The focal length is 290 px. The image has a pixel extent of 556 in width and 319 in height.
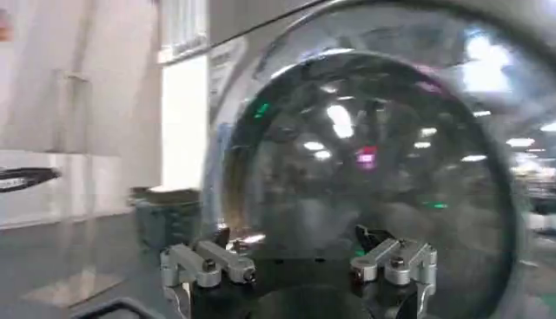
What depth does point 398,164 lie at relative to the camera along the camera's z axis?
362 mm

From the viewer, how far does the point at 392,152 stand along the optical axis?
367 mm
